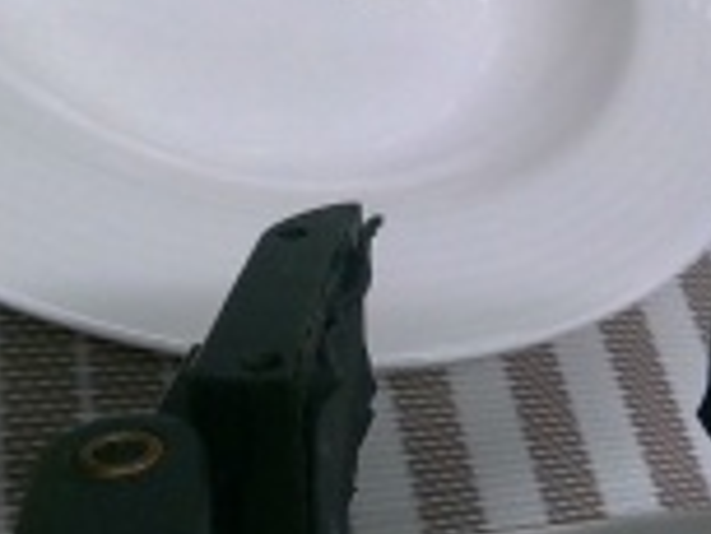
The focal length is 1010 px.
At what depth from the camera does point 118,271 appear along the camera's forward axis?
13.3 cm

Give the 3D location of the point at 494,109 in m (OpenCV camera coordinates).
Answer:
(0.028, -0.031, 0.198)

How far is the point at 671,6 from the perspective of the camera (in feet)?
0.66

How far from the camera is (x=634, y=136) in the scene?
17.7 cm

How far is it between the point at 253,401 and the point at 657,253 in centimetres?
9.9

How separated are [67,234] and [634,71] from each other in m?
0.11

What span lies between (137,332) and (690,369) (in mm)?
112

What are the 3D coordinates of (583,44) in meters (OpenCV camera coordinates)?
(0.047, -0.046, 0.203)

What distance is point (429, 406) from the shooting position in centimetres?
17.3

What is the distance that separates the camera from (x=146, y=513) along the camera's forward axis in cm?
6.6

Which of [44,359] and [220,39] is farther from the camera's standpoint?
[220,39]

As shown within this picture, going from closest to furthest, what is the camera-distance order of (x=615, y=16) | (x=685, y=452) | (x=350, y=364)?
(x=350, y=364), (x=685, y=452), (x=615, y=16)

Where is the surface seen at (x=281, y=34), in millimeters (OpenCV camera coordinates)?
(-14, -46, 201)

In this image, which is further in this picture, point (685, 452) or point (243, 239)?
point (685, 452)

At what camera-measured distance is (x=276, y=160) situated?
0.605ft

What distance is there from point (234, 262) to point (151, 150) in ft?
0.15

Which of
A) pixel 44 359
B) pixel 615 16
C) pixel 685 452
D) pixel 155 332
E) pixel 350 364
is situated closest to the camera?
pixel 350 364

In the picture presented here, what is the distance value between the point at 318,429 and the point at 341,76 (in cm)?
13.2

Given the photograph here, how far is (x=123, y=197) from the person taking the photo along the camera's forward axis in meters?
0.14

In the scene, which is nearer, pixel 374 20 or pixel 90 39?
pixel 90 39

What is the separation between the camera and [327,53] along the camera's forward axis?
0.20m

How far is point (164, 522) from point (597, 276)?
10.1cm

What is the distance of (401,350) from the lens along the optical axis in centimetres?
13.5
